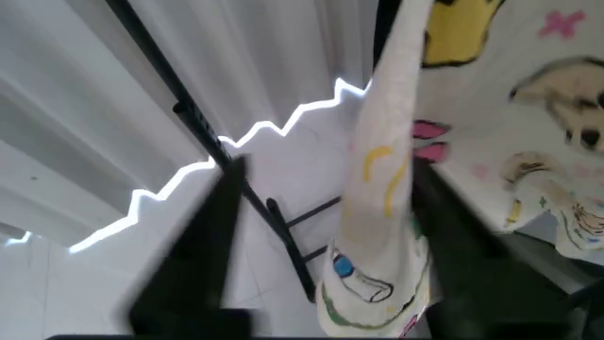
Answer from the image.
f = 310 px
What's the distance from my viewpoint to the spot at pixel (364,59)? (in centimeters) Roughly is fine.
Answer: 116
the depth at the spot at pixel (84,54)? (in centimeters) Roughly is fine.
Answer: 78
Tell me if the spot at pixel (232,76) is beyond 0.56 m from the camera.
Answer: Yes.
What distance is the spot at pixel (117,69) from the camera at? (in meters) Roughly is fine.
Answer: 0.84
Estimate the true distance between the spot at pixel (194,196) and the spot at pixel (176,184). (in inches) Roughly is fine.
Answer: 4
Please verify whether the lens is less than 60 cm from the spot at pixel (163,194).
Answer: No.
